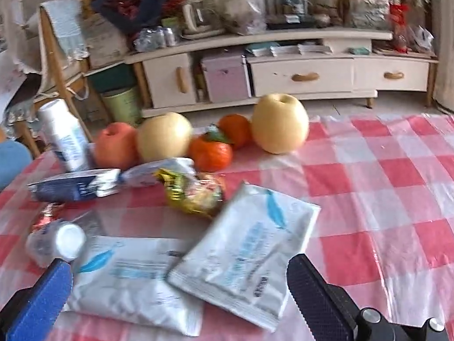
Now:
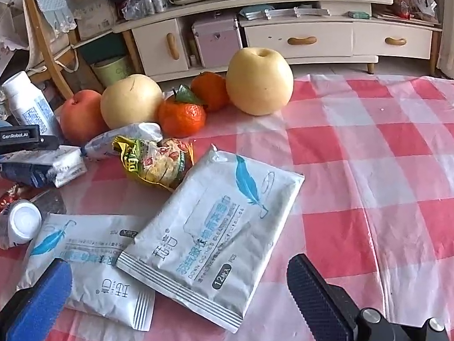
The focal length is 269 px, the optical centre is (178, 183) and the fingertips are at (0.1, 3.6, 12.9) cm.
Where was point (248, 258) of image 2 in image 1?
[280, 272]
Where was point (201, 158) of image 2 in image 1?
[237, 191]
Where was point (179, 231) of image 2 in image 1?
[222, 251]
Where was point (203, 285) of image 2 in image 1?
[245, 294]
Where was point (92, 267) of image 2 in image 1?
[144, 282]
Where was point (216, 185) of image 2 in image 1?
[251, 213]
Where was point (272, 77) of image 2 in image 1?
[291, 121]
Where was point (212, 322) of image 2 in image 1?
[254, 324]
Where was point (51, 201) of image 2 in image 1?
[89, 223]
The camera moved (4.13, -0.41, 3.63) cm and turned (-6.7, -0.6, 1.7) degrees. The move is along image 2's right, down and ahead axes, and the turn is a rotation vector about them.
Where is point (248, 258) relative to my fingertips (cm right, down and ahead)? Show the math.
In image 1: (280, 272)
Lens distortion: too large to triangulate
Estimated depth ≈ 17.0 cm
Right of the camera ≈ 4.7 cm
Down from the camera ≈ 5.0 cm
From the fingertips = (right, down, depth) − fingertips = (4.7, 5.0, 17.0) − (0.1, 3.6, 12.9) = (4.6, 1.4, 4.1) cm
Is that point where the fingertips would close? no
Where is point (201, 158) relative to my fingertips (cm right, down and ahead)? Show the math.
In image 1: (237, 191)
Lens distortion: small
With the camera's turn undone = (237, 191) rotated by (6.7, 0.6, -1.7) degrees = (240, 158)
Parallax in x = 240 − 201 = 39 px
Pixels from centre = 240 − 178 = 62 px
Depth = (focal length × move right − pixels from centre × move ahead) / parallax = (269 × 4.13 − 62 × 3.63) / 39 = (1110.97 − 225.06) / 39 = 885.91 / 39 = 22.7 cm
Right of the camera = (x − centre x) × depth / focal length = (201 − 178) × 22.7 / 269 = 1.9 cm
Down from the camera = (y − centre y) × depth / focal length = (158 − 183) × 22.7 / 269 = -2.1 cm
From the fingertips = (right, down, depth) − fingertips = (1.9, -2.1, 22.7) − (0.1, 3.6, 12.9) = (1.8, -5.7, 9.8) cm
Is that point where the fingertips would close? no
